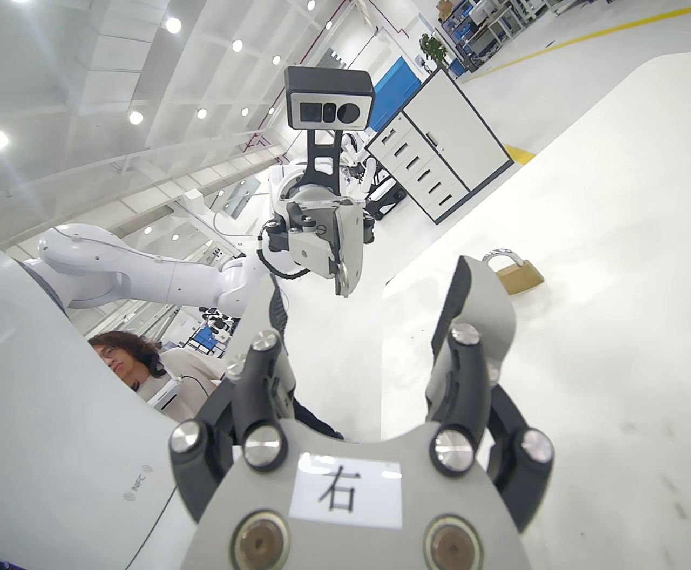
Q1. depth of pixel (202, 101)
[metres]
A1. 4.250 m

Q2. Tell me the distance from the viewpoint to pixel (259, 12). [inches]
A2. 150.6 in

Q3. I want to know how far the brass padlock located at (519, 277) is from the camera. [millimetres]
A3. 272 mm

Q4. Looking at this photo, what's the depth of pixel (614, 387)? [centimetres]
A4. 16.4 cm

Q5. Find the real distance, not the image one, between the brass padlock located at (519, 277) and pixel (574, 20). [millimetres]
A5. 4883 mm

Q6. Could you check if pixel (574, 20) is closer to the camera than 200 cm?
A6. no

